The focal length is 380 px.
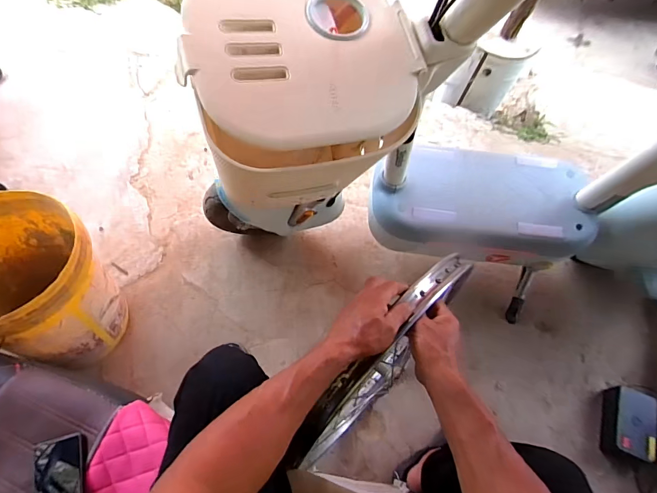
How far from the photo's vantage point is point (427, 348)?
1.657 ft

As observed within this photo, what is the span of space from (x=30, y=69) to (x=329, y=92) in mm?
1581

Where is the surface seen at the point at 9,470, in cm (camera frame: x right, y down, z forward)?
(-49.4, 34.7, 52.8)

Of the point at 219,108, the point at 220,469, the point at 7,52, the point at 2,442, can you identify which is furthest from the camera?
the point at 7,52

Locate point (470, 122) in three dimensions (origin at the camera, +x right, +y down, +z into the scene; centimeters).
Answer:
(51.7, -45.6, 151.7)

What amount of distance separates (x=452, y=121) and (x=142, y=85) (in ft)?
3.96

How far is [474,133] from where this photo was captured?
1500mm

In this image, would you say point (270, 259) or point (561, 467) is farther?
point (270, 259)

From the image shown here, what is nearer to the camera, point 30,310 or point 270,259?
point 30,310

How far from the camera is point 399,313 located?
519 mm

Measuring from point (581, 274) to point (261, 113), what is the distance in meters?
1.08

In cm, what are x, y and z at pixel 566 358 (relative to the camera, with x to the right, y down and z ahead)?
(65.1, 31.2, 110.8)

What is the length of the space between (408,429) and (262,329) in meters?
0.45

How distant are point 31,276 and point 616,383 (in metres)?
1.60

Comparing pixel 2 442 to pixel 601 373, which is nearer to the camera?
pixel 2 442

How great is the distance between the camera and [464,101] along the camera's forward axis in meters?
1.60

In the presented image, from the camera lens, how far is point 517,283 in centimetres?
112.6

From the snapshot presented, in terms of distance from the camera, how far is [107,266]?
3.479 feet

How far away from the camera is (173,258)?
1.09 metres

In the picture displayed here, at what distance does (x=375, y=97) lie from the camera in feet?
1.72

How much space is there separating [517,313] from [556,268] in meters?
0.21

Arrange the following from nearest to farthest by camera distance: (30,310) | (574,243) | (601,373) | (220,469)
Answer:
(220,469)
(30,310)
(574,243)
(601,373)

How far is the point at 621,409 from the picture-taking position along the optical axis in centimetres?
101.9
